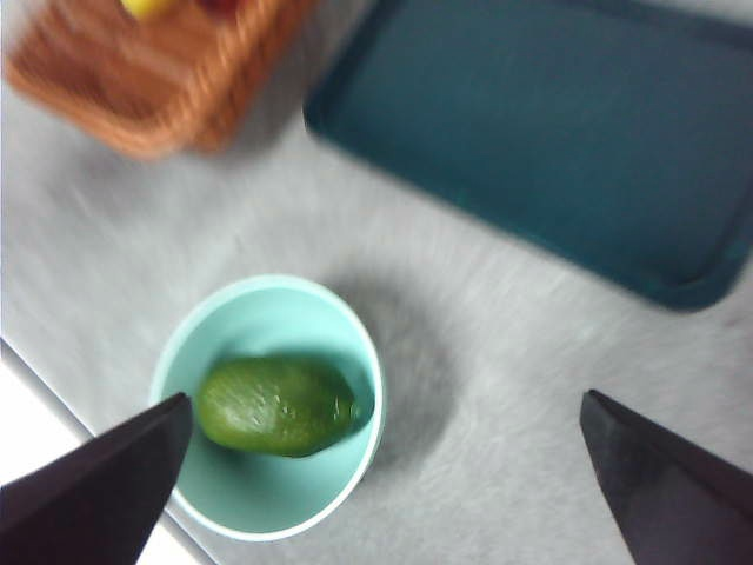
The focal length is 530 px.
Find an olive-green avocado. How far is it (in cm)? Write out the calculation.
Position in the image: (278, 407)
Opposite edges: (276, 454), (280, 354)
Size in the image = √((280 - 276)² + (454 - 354)²) = 100 px
Actual size ≈ 4.8 cm
Depth = focal length · actual size / size in the image = 530 · 4.8 / 100 = 25.4 cm
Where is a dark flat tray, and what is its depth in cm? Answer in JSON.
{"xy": [530, 117], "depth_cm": 30.0}
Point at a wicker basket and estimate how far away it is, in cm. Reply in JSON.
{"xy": [152, 81], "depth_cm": 39.0}
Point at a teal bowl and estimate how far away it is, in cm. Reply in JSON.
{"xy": [260, 324], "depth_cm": 29.0}
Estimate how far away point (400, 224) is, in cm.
31.0
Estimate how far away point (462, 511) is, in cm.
26.0
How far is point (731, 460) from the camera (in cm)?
23.4
